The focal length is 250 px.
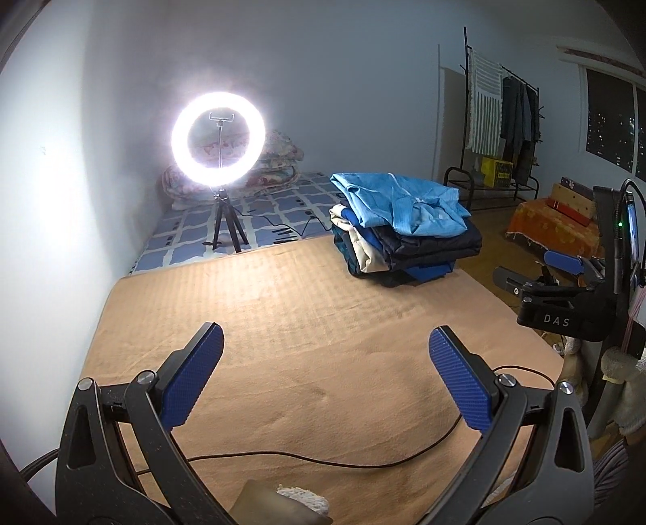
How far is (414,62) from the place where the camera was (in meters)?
1.64

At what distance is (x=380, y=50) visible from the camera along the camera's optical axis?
1.50m

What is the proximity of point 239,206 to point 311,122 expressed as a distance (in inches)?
37.48

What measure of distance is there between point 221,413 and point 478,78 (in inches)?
103.01

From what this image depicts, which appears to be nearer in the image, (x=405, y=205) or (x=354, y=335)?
(x=354, y=335)

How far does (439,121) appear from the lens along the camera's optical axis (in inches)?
80.34

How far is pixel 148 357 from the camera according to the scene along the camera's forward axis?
37.9cm

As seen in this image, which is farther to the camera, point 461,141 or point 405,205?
point 461,141

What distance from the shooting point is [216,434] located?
10.79 inches

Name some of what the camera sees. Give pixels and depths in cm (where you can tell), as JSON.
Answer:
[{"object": "thin black cable", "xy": [323, 461]}, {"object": "tan fuzzy blanket", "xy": [282, 323], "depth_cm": 48.7}]

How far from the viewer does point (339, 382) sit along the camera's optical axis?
36.9 cm

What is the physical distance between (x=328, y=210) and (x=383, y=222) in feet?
1.81

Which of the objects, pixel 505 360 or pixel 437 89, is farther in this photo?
pixel 437 89

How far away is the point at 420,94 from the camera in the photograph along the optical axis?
1.83 metres

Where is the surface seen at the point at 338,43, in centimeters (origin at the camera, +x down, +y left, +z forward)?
(-160.2, -11.6, 137.3)

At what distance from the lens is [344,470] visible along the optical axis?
240mm

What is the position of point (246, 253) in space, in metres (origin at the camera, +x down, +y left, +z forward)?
(-0.007, 0.230, 0.728)

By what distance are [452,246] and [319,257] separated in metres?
0.36
